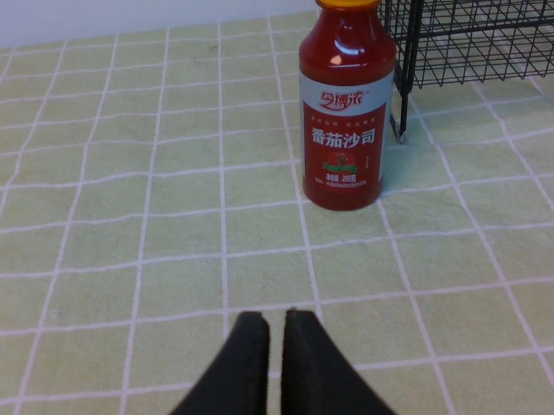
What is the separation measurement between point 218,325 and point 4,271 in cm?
12.9

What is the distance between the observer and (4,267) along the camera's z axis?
31.4 cm

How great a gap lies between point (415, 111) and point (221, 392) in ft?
1.170

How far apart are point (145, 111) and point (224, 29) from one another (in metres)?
0.144

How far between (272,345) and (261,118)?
31.9 centimetres

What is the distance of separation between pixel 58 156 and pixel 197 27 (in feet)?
0.693

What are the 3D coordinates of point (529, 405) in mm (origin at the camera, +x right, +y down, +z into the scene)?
(106, 83, 240)

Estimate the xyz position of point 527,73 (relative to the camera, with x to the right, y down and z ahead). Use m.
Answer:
(0.190, -0.102, 0.437)

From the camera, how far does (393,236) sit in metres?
0.316

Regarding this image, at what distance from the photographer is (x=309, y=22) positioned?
1.732 ft

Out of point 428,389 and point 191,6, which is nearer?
point 428,389

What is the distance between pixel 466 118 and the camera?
15.69 inches

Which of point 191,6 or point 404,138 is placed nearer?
point 404,138

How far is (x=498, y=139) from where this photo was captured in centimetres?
37.8

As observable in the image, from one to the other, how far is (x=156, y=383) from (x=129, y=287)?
0.203 ft

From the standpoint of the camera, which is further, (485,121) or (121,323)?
(485,121)

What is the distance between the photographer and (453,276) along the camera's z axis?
0.962 ft

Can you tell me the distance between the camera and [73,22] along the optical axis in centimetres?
51.8

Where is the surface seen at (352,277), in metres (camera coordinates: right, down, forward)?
(0.040, 0.037, 0.296)

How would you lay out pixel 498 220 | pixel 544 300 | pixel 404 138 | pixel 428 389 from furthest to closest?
1. pixel 404 138
2. pixel 498 220
3. pixel 544 300
4. pixel 428 389

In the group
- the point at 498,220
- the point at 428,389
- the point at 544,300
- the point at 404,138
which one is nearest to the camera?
the point at 428,389

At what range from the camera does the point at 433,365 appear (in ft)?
0.838

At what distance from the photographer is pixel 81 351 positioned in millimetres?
270
